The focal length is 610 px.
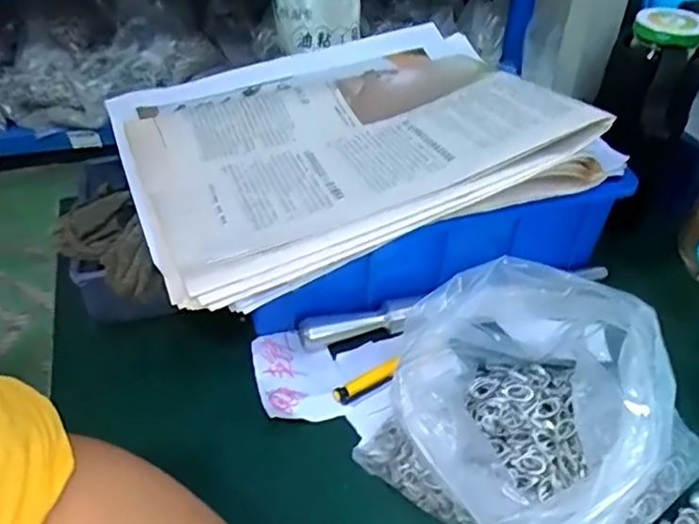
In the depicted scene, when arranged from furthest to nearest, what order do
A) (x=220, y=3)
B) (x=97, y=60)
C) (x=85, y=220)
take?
1. (x=97, y=60)
2. (x=220, y=3)
3. (x=85, y=220)

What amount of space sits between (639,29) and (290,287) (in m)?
0.306

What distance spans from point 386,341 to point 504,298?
0.297ft

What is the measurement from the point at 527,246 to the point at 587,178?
69 mm

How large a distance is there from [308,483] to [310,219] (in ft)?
0.497

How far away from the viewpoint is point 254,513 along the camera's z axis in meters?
0.338

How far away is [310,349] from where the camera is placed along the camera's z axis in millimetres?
411

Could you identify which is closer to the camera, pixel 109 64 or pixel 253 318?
pixel 253 318

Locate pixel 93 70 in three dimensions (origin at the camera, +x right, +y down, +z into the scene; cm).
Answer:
(-82.0, -61.6, 197.2)

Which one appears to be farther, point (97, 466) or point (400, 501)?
point (400, 501)

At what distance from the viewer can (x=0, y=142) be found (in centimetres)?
220.1

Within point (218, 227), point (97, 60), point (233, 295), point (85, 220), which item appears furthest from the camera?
point (97, 60)

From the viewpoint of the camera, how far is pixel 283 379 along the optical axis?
1.305 feet

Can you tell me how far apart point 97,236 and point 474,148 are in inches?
9.85

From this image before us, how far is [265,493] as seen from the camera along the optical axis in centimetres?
34.4

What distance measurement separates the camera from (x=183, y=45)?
1.758 m

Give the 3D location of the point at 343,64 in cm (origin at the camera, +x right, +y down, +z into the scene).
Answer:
(-0.5, -16.6, 51.8)

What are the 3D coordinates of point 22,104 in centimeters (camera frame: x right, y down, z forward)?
(-119.4, -57.6, 224.2)

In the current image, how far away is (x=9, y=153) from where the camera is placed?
88.66 inches

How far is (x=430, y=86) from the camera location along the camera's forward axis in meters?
0.484

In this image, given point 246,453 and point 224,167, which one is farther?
point 224,167

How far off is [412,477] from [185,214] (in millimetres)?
205

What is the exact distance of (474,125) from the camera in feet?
1.328
